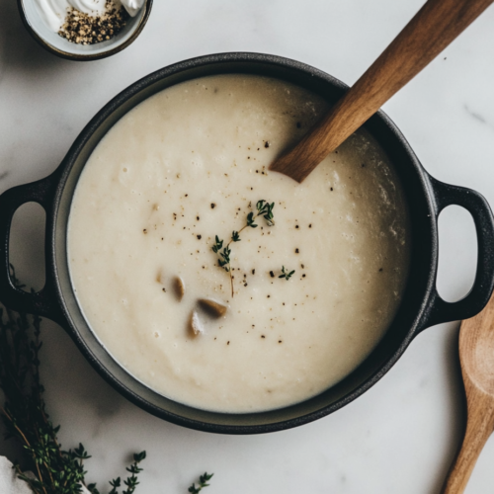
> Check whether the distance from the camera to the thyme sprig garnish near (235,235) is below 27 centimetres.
No
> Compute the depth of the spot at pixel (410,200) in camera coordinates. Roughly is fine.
Roughly 52 centimetres
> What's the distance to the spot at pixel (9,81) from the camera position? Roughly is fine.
Roughly 54 centimetres
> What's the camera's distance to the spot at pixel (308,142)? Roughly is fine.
Roughly 48 centimetres
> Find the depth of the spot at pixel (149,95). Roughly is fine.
Roughly 51 centimetres
